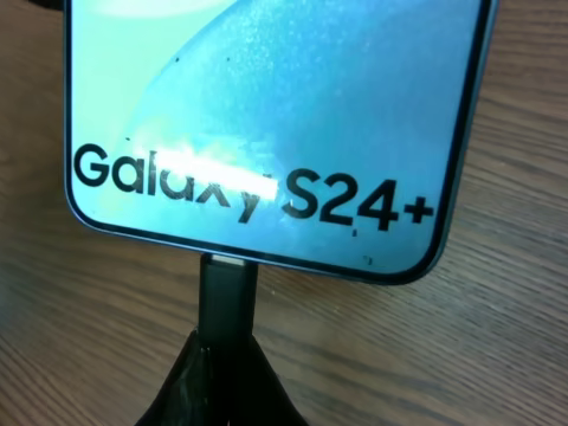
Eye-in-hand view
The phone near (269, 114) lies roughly 0.059 m from the fingertips.
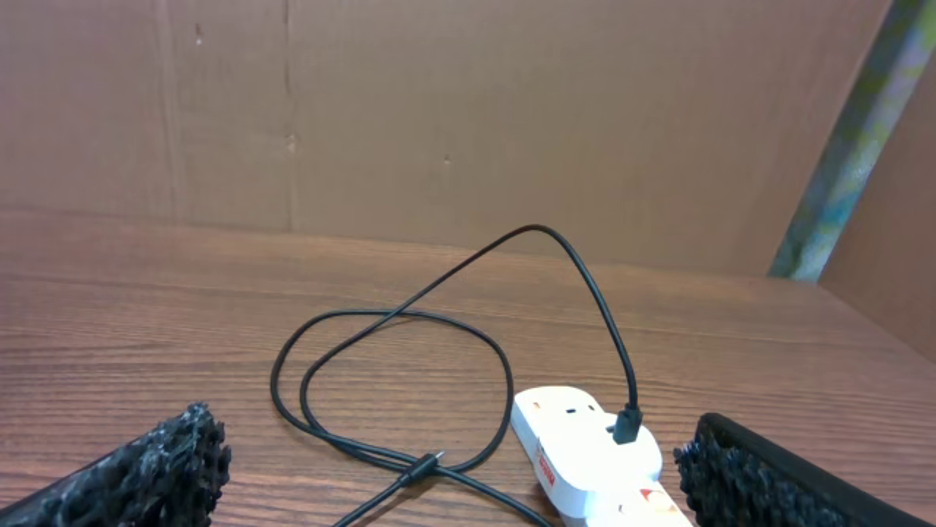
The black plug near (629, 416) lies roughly 0.202 m from the fingertips.
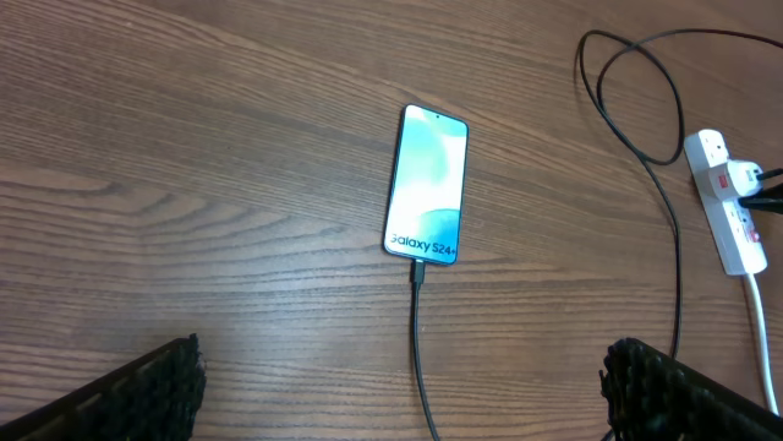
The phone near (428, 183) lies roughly 0.309 m from the fingertips.
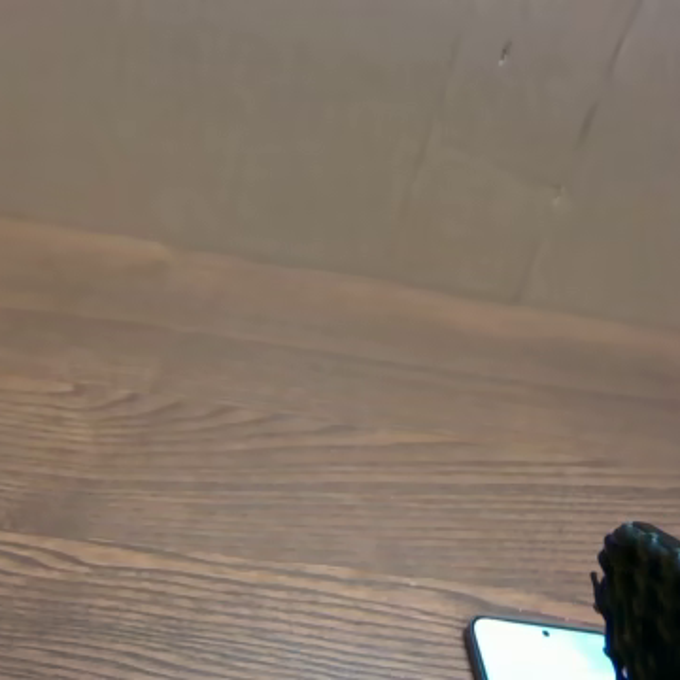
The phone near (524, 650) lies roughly 0.239 m from the fingertips.
